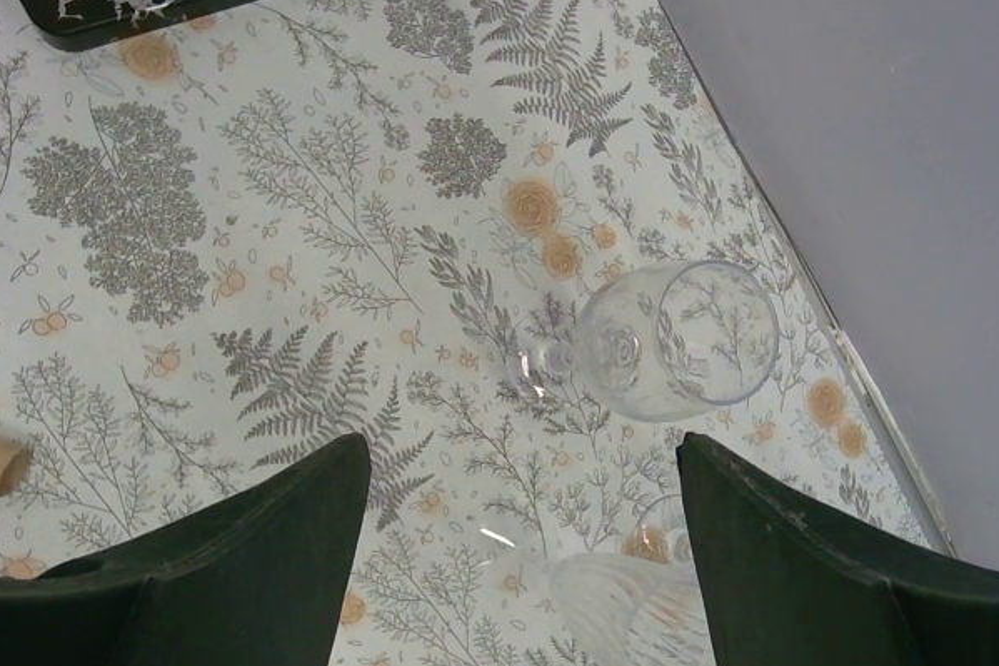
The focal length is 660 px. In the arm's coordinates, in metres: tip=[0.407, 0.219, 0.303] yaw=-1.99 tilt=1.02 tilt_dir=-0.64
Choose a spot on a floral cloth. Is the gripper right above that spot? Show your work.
Floral cloth: at (286, 214)
Going straight down, the gripper lands at: (375, 441)
Offset right in the picture ≈ -0.060 m
Offset up in the picture ≈ 0.141 m
Picture right, in the arm's axes = (cos(yaw), sin(yaw)) = (cos(-1.99), sin(-1.99)) = (-0.407, -0.913)
Picture up, in the arm's axes = (-sin(yaw), cos(yaw)) = (0.913, -0.407)
Move = offset right × picture right + offset up × picture up = -0.060 × (-0.407, -0.913) + 0.141 × (0.913, -0.407) = (0.153, -0.003) m
Goal = tip + move = (0.407, 0.219) + (0.153, -0.003) = (0.560, 0.216) m
Distance to move = √(0.153² + (-0.003)²) = 0.153 m
Lined up (within 0.02 m)? 0.153 ≥ 0.02, so no
